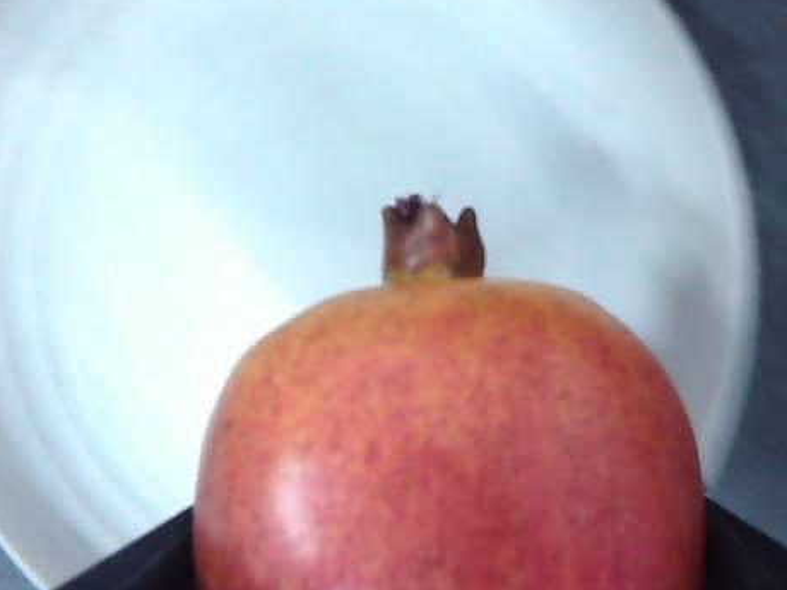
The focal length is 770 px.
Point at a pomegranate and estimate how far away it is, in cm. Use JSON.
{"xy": [450, 508], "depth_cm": 8.7}
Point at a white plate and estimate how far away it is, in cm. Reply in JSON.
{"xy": [177, 123], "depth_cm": 20.7}
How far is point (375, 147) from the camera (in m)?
0.200
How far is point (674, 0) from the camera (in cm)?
19.1
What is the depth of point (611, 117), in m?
0.188
